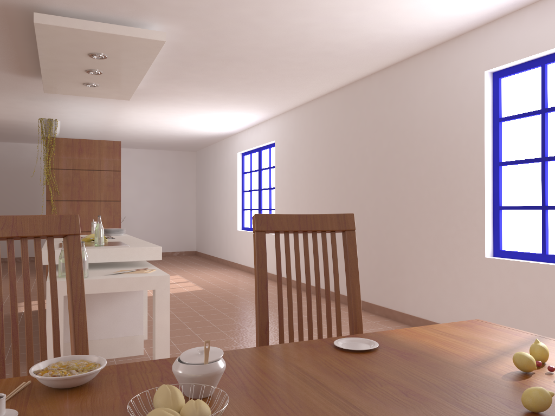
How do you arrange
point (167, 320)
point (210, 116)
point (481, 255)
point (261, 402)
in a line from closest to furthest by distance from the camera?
point (261, 402), point (167, 320), point (481, 255), point (210, 116)

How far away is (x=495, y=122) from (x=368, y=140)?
1.56 meters

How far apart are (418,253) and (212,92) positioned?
308 cm

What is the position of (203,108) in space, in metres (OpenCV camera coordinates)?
(-1.03, -1.39, 6.67)

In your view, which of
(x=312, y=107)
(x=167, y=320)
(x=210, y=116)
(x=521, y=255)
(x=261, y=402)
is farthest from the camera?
(x=210, y=116)

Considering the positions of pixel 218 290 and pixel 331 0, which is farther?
pixel 218 290

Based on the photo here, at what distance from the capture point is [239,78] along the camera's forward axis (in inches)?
204

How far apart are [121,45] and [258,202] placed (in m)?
4.68

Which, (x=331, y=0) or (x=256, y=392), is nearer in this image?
(x=256, y=392)

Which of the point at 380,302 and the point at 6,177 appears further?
the point at 6,177

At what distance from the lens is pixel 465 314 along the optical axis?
12.7ft

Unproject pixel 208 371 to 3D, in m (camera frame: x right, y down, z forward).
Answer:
(-0.12, 0.28, 0.83)

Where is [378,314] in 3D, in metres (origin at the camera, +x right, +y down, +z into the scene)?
(1.03, 1.09, 4.91)

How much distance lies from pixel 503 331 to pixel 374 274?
147 inches

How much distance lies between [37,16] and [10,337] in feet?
8.52

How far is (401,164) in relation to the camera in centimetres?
460

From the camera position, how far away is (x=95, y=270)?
342 cm

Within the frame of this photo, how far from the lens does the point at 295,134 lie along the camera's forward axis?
668 centimetres

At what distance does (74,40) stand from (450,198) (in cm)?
323

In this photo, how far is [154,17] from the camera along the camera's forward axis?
3.54 m

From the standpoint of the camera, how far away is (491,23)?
3638mm

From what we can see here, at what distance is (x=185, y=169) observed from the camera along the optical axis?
37.8ft

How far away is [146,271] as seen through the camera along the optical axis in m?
3.35
